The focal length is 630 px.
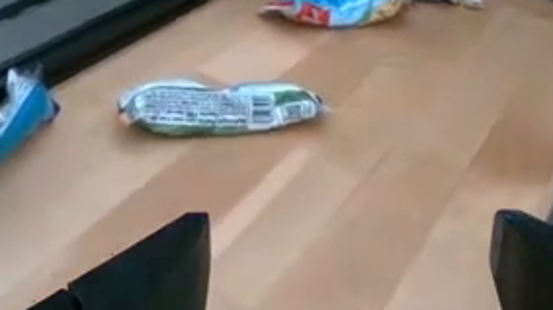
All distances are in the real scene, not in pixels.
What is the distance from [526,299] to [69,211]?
270mm

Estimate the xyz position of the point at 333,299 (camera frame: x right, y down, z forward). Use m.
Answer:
(0.027, 0.070, 0.309)

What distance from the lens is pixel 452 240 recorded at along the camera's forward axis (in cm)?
35.0

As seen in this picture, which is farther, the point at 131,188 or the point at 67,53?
the point at 67,53

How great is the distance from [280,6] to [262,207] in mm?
213

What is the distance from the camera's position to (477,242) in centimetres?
35.2

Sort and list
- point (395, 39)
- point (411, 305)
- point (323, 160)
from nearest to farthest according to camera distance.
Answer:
point (411, 305)
point (323, 160)
point (395, 39)

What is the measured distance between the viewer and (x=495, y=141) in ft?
1.399

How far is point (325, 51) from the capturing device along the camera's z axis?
1.581ft

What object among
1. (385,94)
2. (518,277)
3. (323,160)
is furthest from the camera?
(385,94)

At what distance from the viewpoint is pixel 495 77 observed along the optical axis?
49.2 centimetres

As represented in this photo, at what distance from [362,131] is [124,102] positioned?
15.2 cm

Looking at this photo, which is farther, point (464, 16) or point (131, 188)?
point (464, 16)

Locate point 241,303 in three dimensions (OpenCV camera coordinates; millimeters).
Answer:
(-17, 69, 298)

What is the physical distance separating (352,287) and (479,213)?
0.335ft

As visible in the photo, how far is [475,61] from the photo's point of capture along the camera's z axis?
19.96 inches

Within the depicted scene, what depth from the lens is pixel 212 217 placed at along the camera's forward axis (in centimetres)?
33.6

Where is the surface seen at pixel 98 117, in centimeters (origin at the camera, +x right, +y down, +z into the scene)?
(-10.8, -2.3, 38.3)

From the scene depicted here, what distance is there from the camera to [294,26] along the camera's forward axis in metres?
0.504

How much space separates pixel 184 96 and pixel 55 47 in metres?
0.096

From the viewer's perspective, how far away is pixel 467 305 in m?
0.318

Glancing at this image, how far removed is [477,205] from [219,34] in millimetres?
226
